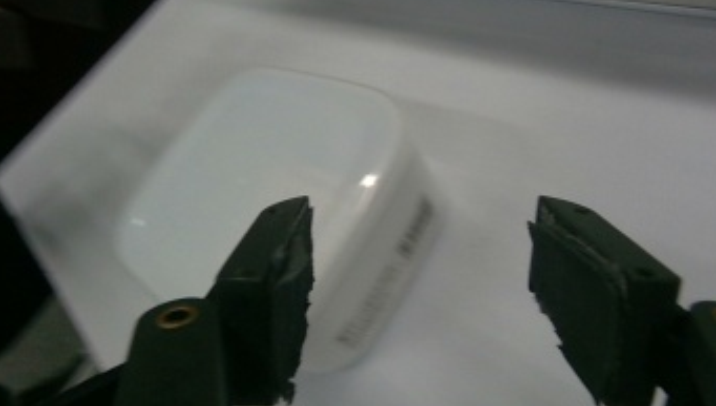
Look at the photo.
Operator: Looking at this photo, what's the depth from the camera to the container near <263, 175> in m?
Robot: 0.189 metres.
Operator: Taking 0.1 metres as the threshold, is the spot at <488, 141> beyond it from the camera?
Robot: Yes.
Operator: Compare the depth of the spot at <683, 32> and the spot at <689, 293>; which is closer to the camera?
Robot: The spot at <689, 293>.
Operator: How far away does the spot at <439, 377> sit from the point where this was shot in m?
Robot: 0.180 metres.
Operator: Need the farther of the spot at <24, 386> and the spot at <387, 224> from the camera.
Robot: The spot at <24, 386>.
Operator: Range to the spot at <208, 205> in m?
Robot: 0.196 metres.
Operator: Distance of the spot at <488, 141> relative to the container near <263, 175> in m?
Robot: 0.109 metres.
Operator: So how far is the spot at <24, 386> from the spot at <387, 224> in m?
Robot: 1.435 metres.
